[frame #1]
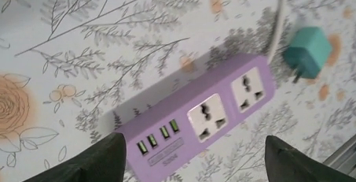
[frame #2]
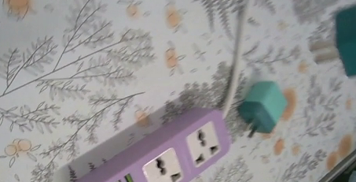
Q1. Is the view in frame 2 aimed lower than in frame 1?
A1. no

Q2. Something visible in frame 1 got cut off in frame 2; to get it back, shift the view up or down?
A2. down

